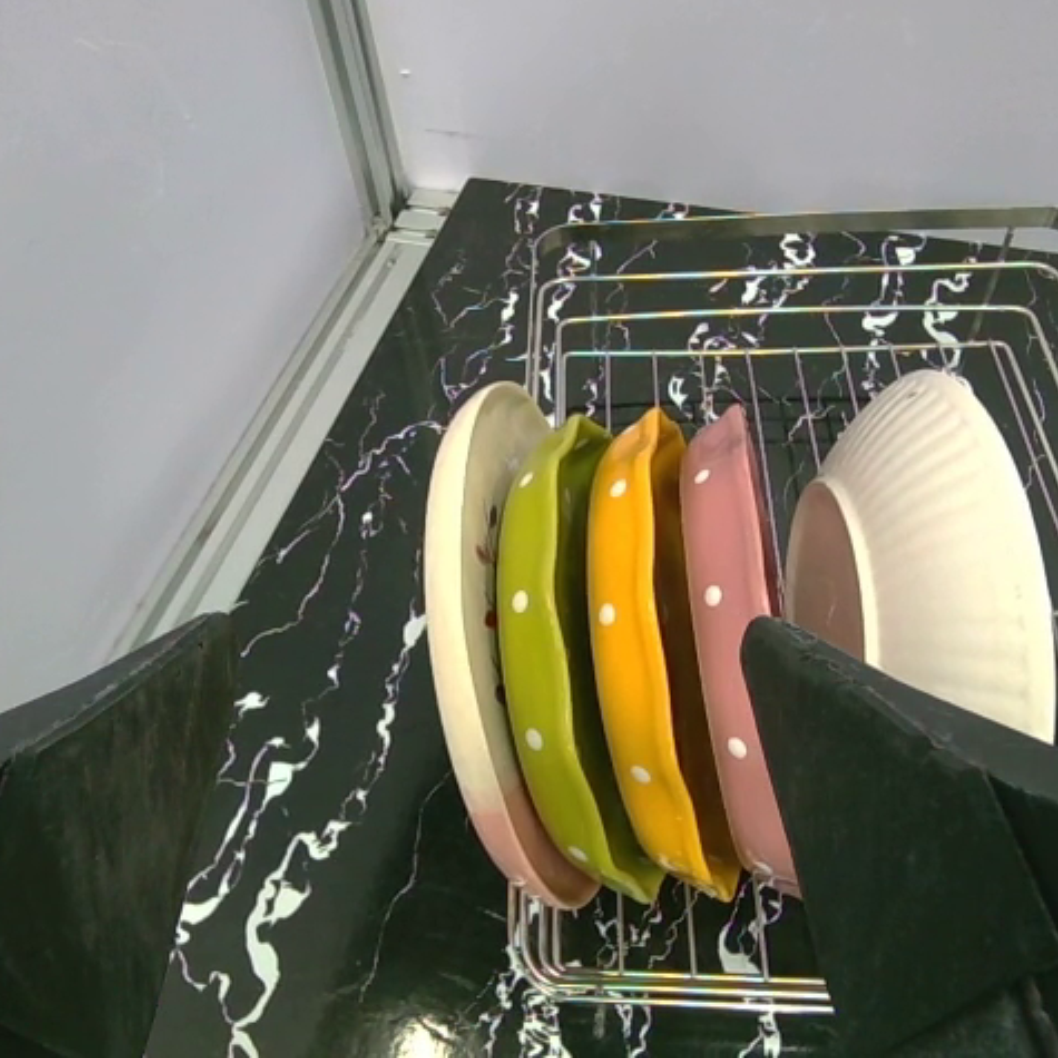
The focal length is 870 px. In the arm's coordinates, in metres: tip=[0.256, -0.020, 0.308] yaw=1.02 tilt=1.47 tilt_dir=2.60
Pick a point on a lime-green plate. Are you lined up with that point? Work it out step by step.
Lime-green plate: at (542, 606)
Spot straight below the gripper: (544, 875)
Offset right in the picture ≈ 0.003 m
Offset up in the picture ≈ 0.068 m
Picture right, in the arm's axes = (cos(yaw), sin(yaw)) = (cos(1.02), sin(1.02)) = (0.523, 0.852)
Picture up, in the arm's axes = (-sin(yaw), cos(yaw)) = (-0.852, 0.523)
Move = offset right · picture right + offset up · picture up = 0.003 · (0.523, 0.852) + 0.068 · (-0.852, 0.523) = (-0.056, 0.038) m
Goal = tip + move = (0.256, -0.020) + (-0.056, 0.038) = (0.200, 0.018) m
Distance to move = √((-0.056)² + 0.038²) = 0.068 m
Lined up (within 0.02 m)? 0.068 ≥ 0.02, so no
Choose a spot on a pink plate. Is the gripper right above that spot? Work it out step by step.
Pink plate: at (725, 513)
Spot straight below the gripper: (544, 875)
Offset right in the picture ≈ 0.064 m
Offset up in the picture ≈ 0.099 m
Picture right, in the arm's axes = (cos(yaw), sin(yaw)) = (cos(1.02), sin(1.02)) = (0.523, 0.852)
Picture up, in the arm's axes = (-sin(yaw), cos(yaw)) = (-0.852, 0.523)
Move = offset right · picture right + offset up · picture up = 0.064 · (0.523, 0.852) + 0.099 · (-0.852, 0.523) = (-0.051, 0.106) m
Goal = tip + move = (0.256, -0.020) + (-0.051, 0.106) = (0.205, 0.086) m
Distance to move = √((-0.051)² + 0.106²) = 0.118 m
Lined up (within 0.02 m)? 0.118 ≥ 0.02, so no
